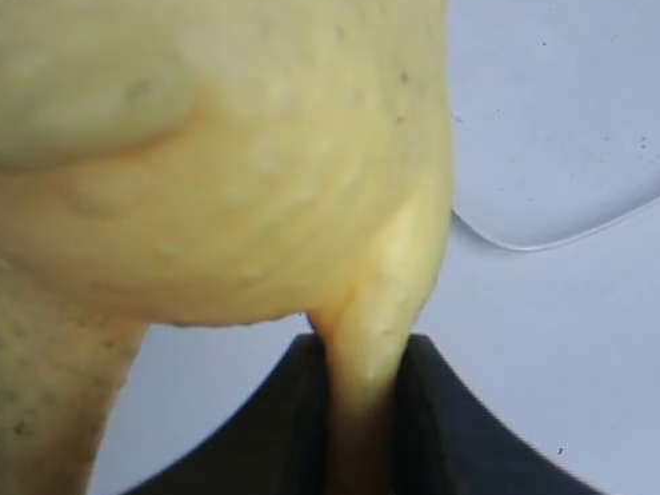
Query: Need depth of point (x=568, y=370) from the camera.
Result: Estimated at 36.7 cm.
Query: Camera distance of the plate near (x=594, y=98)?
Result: Somewhere near 42.1 cm.
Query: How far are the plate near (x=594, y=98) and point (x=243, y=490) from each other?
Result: approx 41.6 cm
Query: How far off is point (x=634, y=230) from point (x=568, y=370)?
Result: ~9.6 cm
